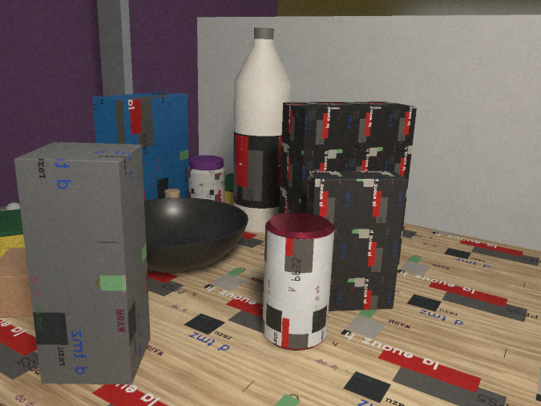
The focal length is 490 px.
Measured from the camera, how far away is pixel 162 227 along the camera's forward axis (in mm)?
730

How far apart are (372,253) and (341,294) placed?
58mm

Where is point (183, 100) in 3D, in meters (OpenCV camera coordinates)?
(-0.149, -0.177, 0.845)

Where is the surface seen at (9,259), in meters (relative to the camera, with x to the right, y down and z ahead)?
(-0.288, 0.062, 0.545)

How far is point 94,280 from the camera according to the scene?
1.286 feet

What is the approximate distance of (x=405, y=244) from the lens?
2.469 ft

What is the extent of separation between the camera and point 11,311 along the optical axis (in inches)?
20.38

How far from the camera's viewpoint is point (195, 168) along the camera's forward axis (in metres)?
0.823

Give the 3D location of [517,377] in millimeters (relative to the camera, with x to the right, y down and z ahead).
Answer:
(225, 159, 444)

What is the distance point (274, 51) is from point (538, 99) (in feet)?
1.566

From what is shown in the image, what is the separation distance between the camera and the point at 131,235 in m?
0.407

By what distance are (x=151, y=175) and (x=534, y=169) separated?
0.676 m

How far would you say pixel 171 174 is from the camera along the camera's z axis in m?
0.847

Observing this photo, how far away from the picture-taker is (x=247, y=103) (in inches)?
28.76

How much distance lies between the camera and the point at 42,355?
0.411m

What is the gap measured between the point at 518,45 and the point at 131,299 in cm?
78.3

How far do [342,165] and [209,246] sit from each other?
0.188m

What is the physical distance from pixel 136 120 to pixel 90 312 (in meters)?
0.415
